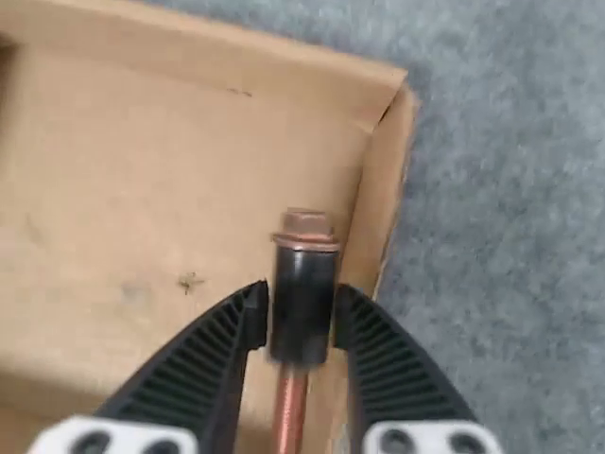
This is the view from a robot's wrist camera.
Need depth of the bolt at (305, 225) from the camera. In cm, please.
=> 11.9cm
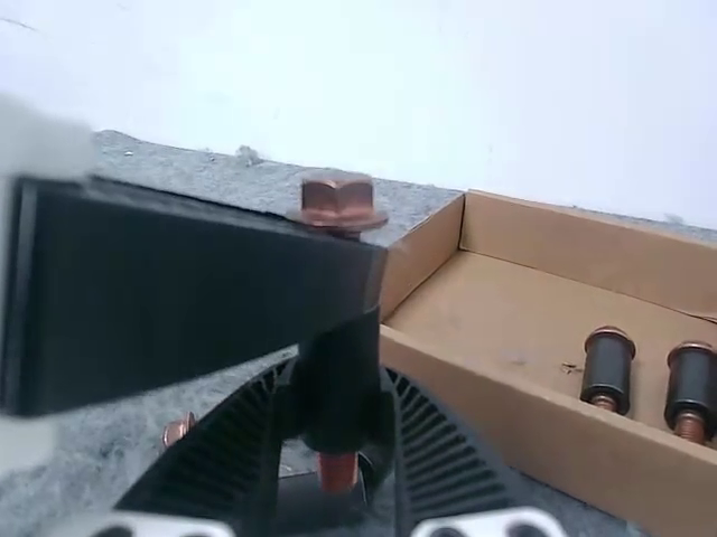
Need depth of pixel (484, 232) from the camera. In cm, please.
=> 30.6cm
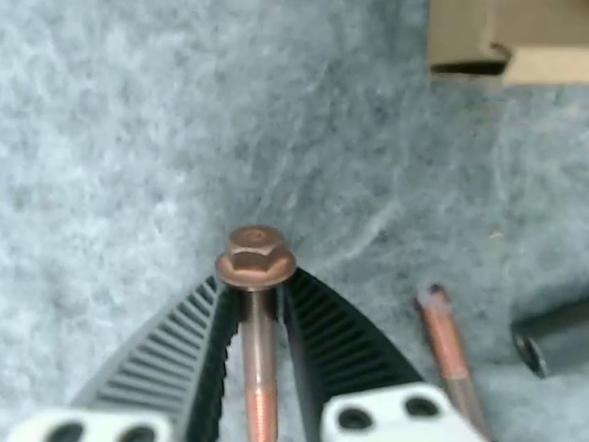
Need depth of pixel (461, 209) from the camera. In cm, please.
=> 13.1cm
